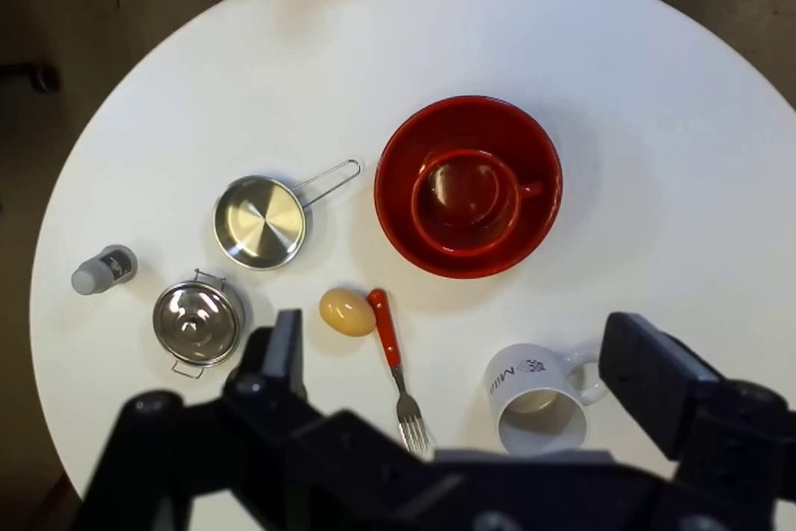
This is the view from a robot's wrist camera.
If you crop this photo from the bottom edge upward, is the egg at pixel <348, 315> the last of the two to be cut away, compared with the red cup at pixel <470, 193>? no
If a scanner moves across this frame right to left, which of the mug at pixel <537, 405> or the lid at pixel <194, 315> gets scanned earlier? the mug
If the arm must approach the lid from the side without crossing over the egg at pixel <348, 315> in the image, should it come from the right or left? left
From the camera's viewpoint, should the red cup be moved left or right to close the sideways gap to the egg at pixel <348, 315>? left
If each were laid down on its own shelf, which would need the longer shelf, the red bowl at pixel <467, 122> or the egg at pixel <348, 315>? the red bowl
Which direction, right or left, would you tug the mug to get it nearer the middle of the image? left
